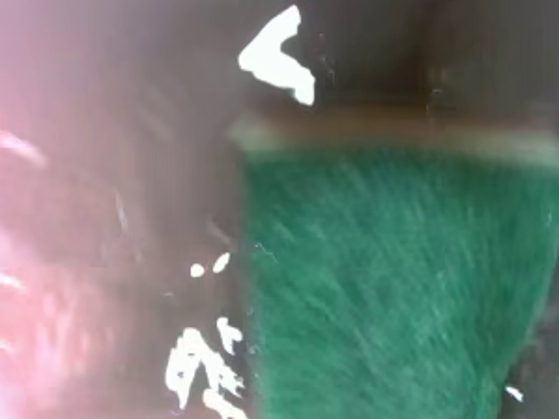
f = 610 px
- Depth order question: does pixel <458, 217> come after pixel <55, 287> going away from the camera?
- No
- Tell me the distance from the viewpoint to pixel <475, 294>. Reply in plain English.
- It's 12.1 centimeters away.
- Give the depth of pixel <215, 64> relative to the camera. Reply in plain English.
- Looks like 12.4 centimeters.
